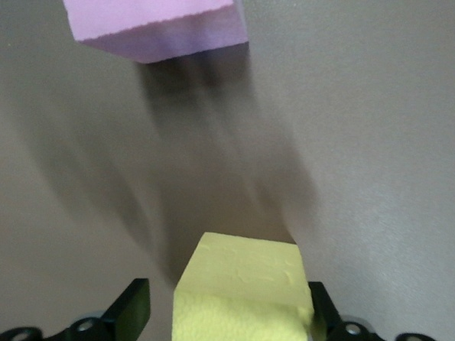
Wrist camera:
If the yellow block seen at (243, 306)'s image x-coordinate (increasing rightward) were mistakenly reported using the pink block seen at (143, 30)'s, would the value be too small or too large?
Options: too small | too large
too small

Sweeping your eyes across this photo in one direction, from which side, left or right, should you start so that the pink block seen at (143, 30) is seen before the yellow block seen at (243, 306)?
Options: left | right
left

